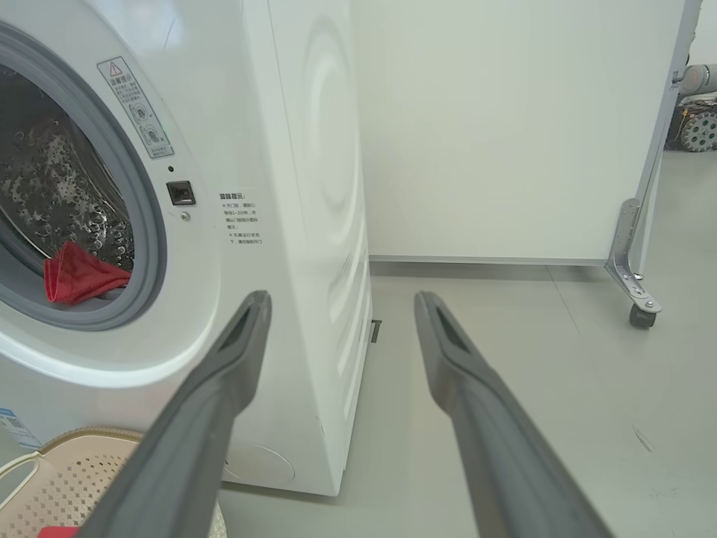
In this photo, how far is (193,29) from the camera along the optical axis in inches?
9.99

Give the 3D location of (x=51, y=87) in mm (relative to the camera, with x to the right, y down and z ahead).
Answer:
(-261, -156, 290)

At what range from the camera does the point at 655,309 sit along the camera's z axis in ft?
2.674

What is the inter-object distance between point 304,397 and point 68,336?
326mm

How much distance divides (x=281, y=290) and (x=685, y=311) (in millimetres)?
1016

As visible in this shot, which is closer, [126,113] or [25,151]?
[126,113]

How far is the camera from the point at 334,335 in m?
0.495

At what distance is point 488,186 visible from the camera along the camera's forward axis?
0.913 metres

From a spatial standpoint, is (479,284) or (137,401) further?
(479,284)

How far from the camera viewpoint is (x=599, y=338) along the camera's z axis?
835mm

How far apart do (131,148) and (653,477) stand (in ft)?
2.662

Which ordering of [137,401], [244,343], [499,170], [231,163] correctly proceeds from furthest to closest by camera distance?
[499,170]
[137,401]
[231,163]
[244,343]

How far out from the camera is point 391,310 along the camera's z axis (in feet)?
3.219

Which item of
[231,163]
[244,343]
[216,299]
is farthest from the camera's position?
[216,299]

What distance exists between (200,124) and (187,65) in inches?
1.57

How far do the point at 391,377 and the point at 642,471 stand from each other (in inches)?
17.02

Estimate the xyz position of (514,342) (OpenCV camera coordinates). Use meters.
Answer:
(0.346, 0.165, 0.842)

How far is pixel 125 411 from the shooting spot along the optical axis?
0.468 metres

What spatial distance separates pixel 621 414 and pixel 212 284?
28.44 inches

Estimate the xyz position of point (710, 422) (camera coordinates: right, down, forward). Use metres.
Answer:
(0.600, 0.261, 0.624)

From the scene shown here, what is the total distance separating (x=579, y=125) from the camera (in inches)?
32.66

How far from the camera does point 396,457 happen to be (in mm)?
599

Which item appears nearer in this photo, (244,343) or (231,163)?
(244,343)
